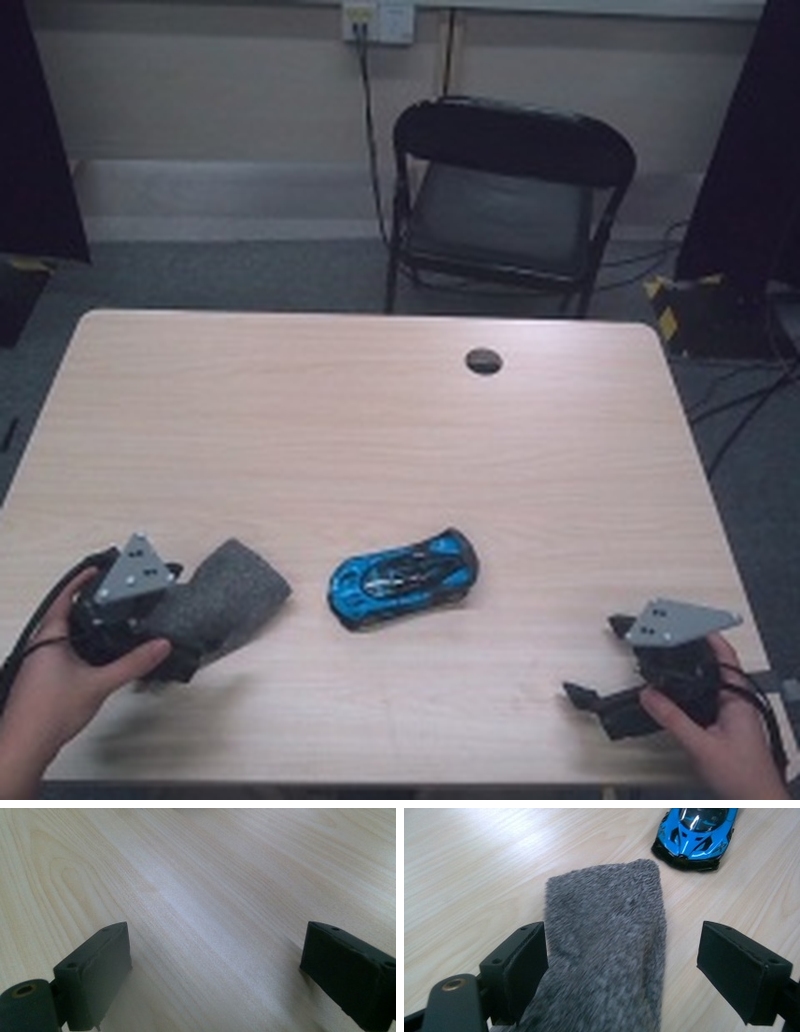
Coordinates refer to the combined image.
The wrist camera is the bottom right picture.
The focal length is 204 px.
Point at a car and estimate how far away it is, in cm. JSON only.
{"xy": [696, 833], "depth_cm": 18.8}
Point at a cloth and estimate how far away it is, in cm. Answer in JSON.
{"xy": [605, 948], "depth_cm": 13.5}
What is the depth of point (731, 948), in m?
0.074
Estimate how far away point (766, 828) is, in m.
0.225
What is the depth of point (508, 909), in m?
0.181
